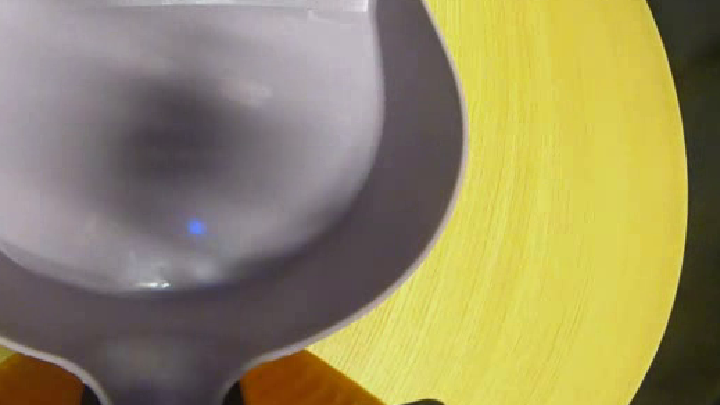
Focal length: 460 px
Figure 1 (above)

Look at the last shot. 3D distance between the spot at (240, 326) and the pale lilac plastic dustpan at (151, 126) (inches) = 3
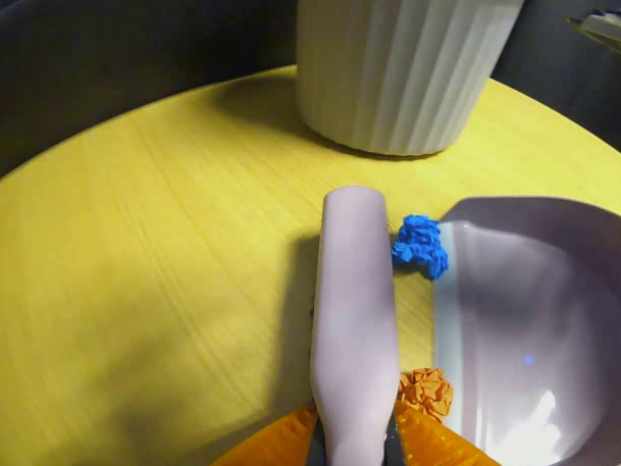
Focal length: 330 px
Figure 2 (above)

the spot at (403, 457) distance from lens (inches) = 3
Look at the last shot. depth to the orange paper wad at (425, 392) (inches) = 5
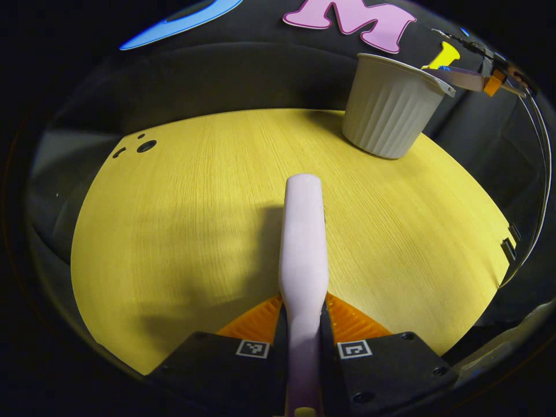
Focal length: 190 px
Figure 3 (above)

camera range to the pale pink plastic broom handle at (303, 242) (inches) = 5
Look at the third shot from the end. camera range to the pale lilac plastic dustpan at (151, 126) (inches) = 6
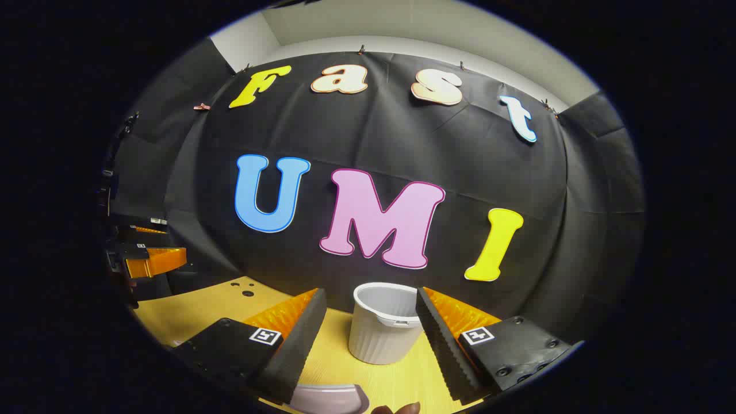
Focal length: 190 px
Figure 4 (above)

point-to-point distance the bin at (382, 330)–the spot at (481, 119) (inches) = 29
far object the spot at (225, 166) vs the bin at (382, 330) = spot at (225, 166)
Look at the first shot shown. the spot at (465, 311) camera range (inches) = 10
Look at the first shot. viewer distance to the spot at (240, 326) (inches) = 5
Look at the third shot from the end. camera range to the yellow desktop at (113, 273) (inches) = 7
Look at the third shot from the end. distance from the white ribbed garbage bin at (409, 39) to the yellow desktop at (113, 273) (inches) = 10
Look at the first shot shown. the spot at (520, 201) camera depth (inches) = 11
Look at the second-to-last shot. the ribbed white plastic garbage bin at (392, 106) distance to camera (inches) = 8
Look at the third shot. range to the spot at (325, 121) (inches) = 15
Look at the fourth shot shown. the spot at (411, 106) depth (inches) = 19
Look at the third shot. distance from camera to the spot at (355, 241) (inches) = 7
